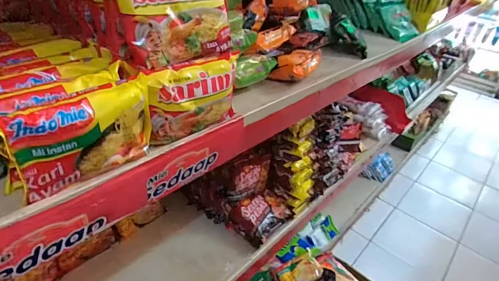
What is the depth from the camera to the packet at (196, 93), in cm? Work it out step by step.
Edge pixels: (147, 94), (233, 94)
Actual span parallel to the image plane ≈ 10.2 cm
Span in the image = 233 − 147 = 86 px
Focal length ≈ 320 px
Depth = focal length × actual span / span in the image = 320 × 10.2 / 86 = 38.0 cm
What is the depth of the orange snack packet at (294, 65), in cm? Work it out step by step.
Edge pixels: (268, 78), (320, 50)
Actual span parallel to the image plane ≈ 11.1 cm
Span in the image = √((320 − 268)² + (78 − 50)²) = 59 px
Depth = focal length × actual span / span in the image = 320 × 11.1 / 59 = 60.2 cm
